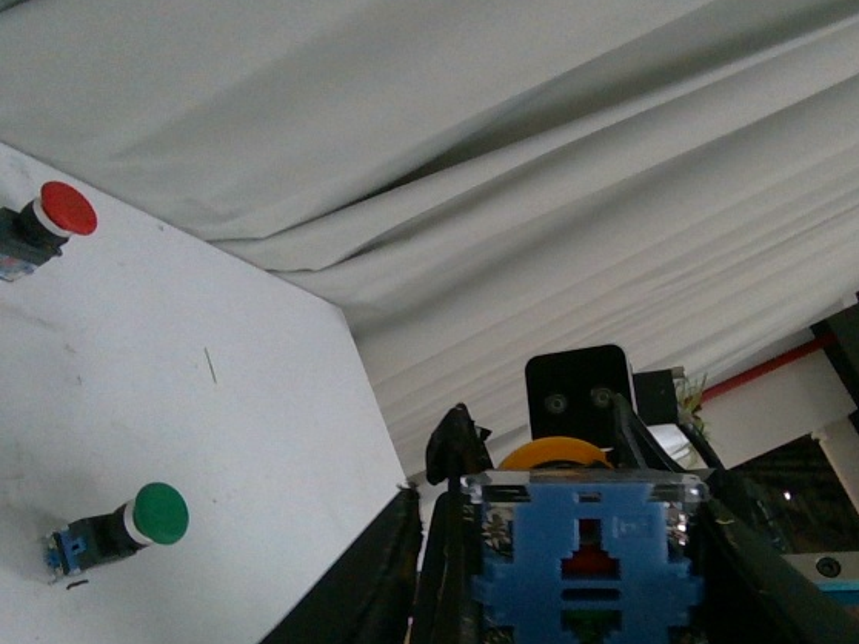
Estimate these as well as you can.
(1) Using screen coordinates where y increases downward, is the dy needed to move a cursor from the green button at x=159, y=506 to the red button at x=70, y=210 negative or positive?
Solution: negative
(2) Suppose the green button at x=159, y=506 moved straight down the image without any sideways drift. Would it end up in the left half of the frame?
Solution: yes
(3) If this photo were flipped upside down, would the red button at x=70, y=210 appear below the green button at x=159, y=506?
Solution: yes
